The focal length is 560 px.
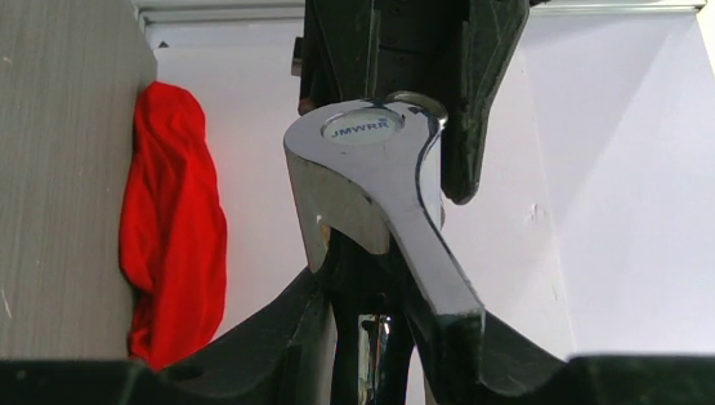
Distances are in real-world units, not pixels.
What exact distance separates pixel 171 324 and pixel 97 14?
1.194 ft

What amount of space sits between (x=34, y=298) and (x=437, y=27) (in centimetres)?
41.0

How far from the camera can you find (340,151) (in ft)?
0.322

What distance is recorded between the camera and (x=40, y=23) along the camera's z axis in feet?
1.639

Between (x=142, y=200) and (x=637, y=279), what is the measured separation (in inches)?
27.72

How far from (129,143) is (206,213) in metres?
0.128

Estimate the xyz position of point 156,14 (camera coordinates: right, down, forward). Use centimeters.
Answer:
(-31.8, -29.8, 89.6)

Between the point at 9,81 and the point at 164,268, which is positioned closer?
the point at 9,81

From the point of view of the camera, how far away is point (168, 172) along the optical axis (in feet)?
2.362

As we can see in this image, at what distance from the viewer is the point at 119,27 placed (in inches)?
27.76

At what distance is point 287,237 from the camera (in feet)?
2.628

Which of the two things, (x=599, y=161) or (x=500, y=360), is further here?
(x=599, y=161)

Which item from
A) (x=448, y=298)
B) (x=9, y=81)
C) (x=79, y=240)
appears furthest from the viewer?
(x=79, y=240)

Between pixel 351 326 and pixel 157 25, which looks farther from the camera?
pixel 157 25

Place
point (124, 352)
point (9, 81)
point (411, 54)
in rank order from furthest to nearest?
point (124, 352), point (9, 81), point (411, 54)

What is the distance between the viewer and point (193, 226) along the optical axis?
71.3cm

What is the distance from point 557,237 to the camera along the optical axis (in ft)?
2.718

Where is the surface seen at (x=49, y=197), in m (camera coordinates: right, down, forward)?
(-0.267, -0.004, 0.496)

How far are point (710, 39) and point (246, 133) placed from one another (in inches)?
33.97

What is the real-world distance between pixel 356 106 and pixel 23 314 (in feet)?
1.424

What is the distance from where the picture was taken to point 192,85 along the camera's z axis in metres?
0.876

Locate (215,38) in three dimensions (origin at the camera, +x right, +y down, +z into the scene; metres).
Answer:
(-0.228, -0.265, 0.909)

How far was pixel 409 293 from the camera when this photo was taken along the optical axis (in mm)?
82
